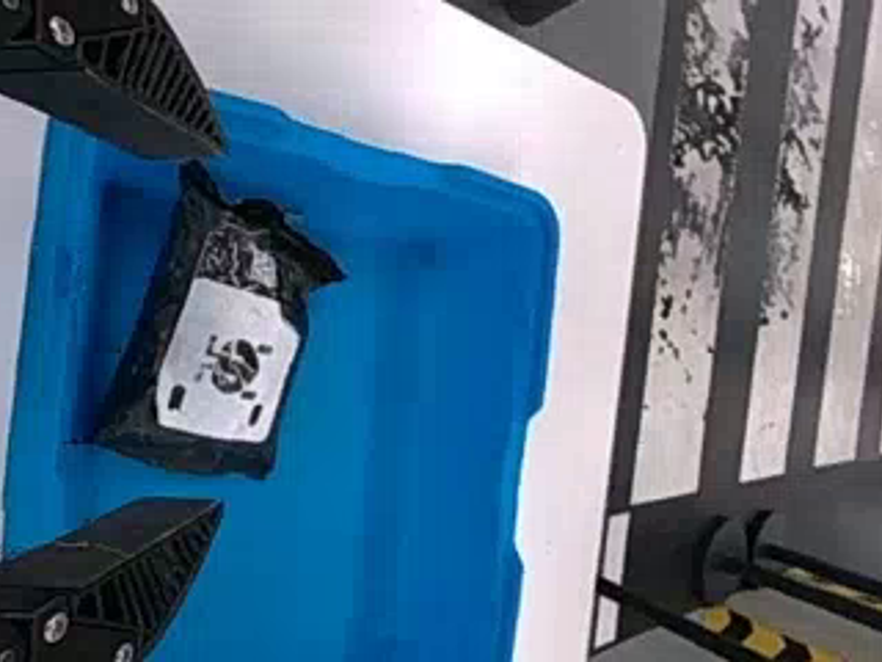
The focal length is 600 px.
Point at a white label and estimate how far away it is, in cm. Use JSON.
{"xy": [235, 340], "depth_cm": 25.7}
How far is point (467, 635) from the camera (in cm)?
34.0
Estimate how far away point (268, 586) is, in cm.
32.4
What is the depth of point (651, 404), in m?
1.889
